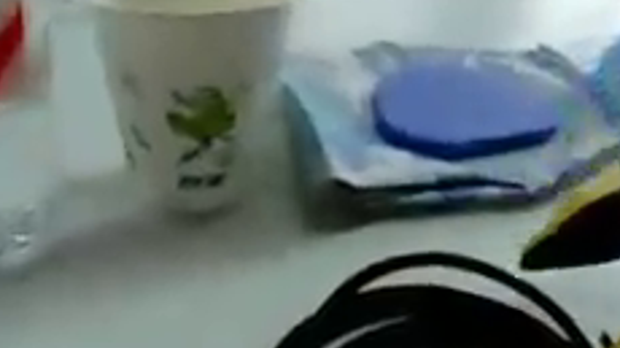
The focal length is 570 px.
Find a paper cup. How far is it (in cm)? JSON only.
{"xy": [192, 31], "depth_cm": 16.0}
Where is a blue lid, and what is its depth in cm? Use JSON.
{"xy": [438, 109], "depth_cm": 26.4}
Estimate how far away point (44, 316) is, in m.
0.169
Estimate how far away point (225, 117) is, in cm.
18.5
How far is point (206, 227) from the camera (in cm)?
20.7
